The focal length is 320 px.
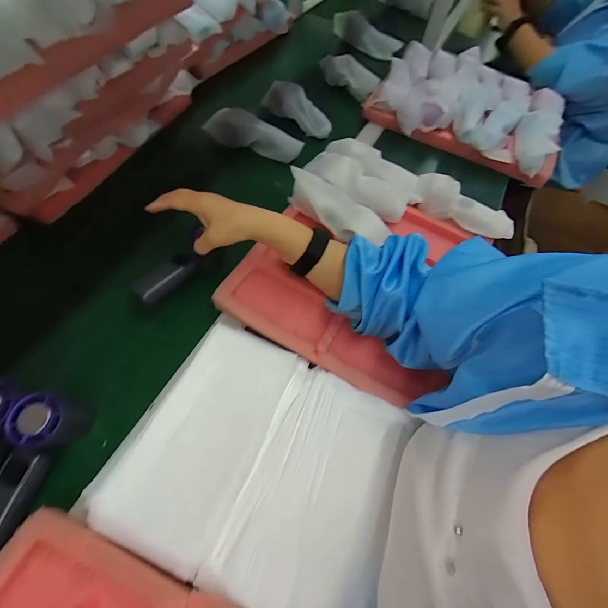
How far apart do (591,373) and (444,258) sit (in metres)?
0.20

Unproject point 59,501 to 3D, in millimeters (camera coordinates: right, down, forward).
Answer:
(-251, 202, 330)

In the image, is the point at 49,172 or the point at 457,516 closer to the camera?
the point at 457,516

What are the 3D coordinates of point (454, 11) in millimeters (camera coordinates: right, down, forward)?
(593, -1154, 1275)

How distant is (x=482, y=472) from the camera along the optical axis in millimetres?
238

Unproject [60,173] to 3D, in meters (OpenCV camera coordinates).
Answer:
(-0.379, -0.203, 0.502)

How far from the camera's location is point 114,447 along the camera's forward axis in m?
0.38

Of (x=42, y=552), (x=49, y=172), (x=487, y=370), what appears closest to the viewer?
(x=487, y=370)

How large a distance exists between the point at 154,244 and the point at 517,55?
1317 mm

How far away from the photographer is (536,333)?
0.24 meters

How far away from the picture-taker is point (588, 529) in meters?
0.17

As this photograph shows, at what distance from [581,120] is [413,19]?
0.70m

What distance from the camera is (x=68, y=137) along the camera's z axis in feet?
1.62

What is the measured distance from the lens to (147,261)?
0.68 metres

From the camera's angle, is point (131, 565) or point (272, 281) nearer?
point (131, 565)

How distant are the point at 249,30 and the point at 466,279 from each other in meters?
0.91

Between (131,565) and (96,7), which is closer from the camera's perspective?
(131,565)

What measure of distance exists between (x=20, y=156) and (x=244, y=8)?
2.130 feet

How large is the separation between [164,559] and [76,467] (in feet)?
0.45

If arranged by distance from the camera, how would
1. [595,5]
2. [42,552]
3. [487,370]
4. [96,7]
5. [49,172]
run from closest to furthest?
[487,370], [42,552], [96,7], [49,172], [595,5]

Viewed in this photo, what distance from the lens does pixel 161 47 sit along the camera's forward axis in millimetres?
535

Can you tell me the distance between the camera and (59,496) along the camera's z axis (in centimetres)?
33.2

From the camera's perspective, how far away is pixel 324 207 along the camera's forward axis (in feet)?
1.67
